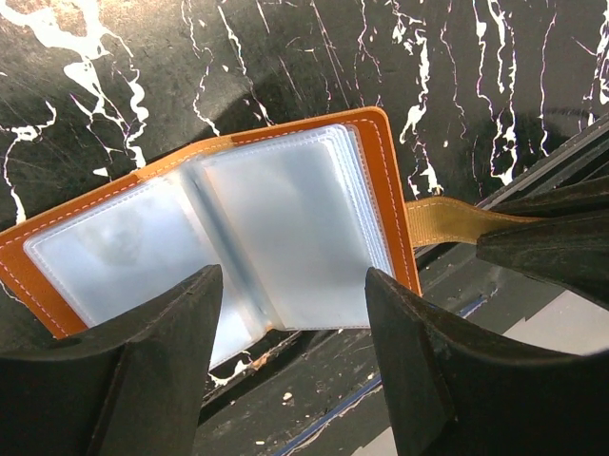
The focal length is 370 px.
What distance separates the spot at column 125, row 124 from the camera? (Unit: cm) around 13.6 centimetres
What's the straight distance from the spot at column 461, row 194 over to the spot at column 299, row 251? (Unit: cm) around 13.1 centimetres
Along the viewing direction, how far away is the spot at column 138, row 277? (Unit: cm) around 14.8 centimetres
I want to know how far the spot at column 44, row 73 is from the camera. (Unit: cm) around 12.1 centimetres
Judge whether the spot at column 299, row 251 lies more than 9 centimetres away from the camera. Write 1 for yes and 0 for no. 1
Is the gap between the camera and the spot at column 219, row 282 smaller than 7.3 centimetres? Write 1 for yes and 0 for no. 0
